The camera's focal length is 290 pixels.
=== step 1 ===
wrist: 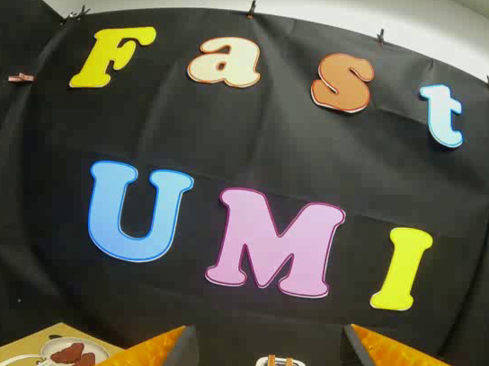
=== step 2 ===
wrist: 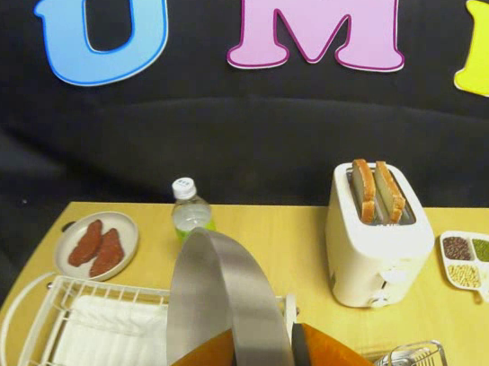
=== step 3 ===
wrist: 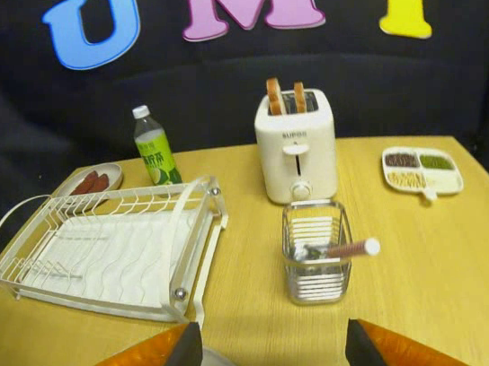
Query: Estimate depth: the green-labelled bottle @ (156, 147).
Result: Around 0.530 meters.
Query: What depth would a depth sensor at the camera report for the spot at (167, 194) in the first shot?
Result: Around 0.797 meters.
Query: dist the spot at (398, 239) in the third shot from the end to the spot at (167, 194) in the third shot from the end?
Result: Around 0.684 meters.
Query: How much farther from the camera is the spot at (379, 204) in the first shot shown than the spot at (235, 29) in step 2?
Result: 0.326 meters.
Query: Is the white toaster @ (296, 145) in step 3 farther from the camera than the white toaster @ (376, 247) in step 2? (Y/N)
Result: Y.
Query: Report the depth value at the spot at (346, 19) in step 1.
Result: Around 0.990 meters.
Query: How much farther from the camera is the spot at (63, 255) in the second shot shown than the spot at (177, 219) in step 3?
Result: 0.185 meters.
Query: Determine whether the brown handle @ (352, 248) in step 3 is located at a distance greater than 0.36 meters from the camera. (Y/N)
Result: N.
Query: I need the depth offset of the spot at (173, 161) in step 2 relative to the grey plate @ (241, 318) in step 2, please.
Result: Around 0.548 meters.
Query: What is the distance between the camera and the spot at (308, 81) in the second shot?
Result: Around 0.529 meters.
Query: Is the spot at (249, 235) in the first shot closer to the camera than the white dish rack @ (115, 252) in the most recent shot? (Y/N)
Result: N.
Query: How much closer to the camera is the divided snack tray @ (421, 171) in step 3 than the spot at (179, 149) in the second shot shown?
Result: 0.154 meters.
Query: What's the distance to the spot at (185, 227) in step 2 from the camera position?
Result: Around 0.390 meters.
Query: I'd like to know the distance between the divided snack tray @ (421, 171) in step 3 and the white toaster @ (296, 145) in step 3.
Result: Around 0.261 meters.
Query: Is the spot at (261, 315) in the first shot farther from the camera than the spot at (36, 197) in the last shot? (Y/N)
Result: N.
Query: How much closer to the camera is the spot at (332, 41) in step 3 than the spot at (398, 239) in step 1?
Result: 0.141 meters.
